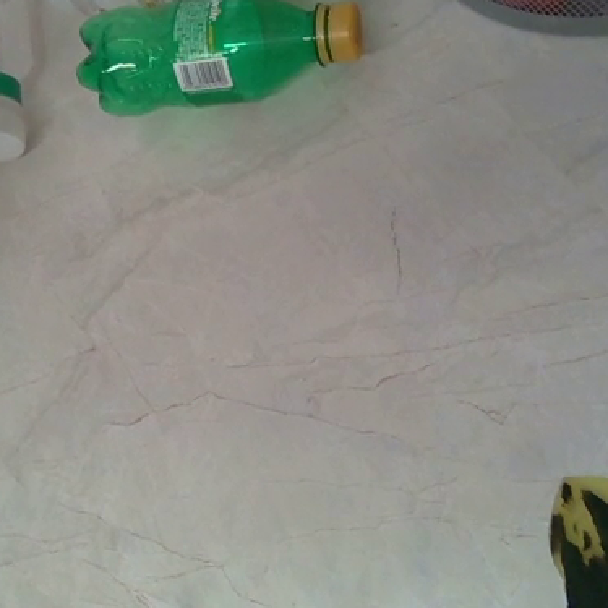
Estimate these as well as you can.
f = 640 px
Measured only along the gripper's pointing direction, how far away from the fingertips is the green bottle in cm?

28.1 cm more.

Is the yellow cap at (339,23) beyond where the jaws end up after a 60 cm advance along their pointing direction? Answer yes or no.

No

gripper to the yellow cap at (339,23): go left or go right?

Should be right.

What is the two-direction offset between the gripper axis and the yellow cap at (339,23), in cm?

Shift 4.8 cm right and 4.4 cm up.

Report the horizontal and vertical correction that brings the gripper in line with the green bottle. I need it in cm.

That's 0.7 cm left and 3.3 cm up.

